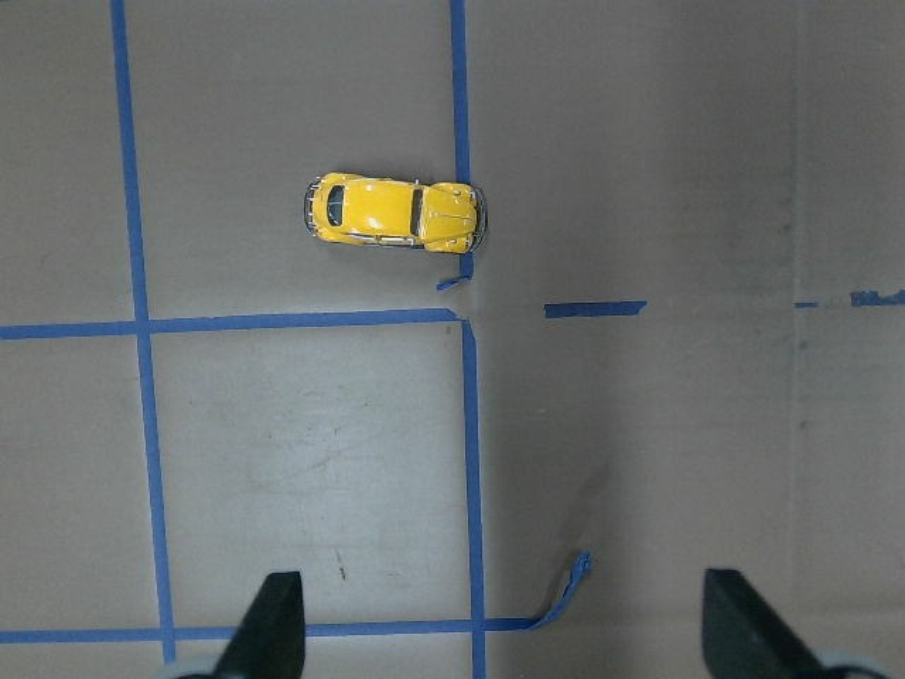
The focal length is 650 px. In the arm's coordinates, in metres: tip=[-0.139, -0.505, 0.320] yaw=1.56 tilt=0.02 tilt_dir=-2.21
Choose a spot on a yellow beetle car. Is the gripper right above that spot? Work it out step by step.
Yellow beetle car: at (349, 208)
Going straight down, the gripper lands at: (479, 377)
Error right in the picture ~ -0.086 m
Error up in the picture ~ 0.121 m
Picture right, in the arm's axes = (cos(yaw), sin(yaw)) = (cos(1.56), sin(1.56)) = (0.011, 1.000)
Picture up, in the arm's axes = (-sin(yaw), cos(yaw)) = (-1.000, 0.011)
Move = error right * picture right + error up * picture up = -0.086 * (0.011, 1.000) + 0.121 * (-1.000, 0.011) = (-0.122, -0.085) m
New position = tip + move = (-0.139, -0.505) + (-0.122, -0.085) = (-0.261, -0.590) m
Length of the move = sqrt((-0.122)**2 + (-0.085)**2) = 0.149 m
Lined up (within 0.02 m)? 0.149 >= 0.02, so no
